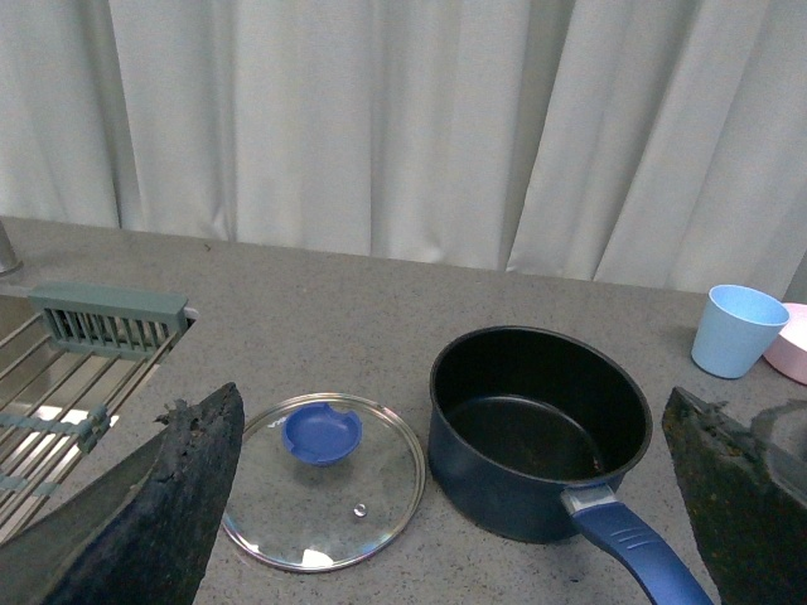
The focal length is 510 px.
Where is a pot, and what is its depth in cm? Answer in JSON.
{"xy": [542, 422], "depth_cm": 46.7}
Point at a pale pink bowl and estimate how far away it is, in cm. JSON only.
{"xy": [786, 353], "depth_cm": 55.0}
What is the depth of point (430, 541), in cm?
37.2
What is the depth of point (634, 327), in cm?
63.0
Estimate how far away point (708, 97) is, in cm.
55.8
